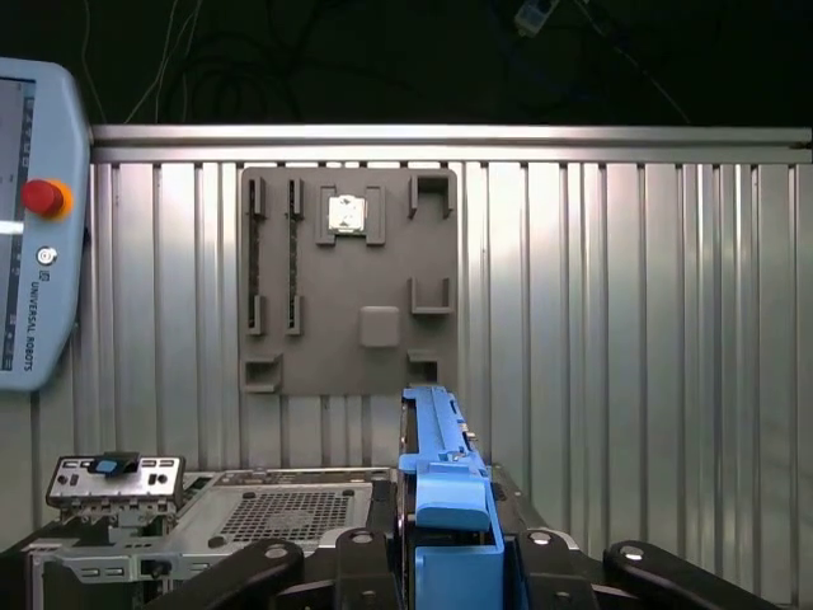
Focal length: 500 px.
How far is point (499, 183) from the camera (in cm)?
49.5
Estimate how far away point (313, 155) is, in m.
0.48
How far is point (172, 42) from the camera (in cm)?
129.8
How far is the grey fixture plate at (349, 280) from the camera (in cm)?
47.8
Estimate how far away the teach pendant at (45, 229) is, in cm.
44.4
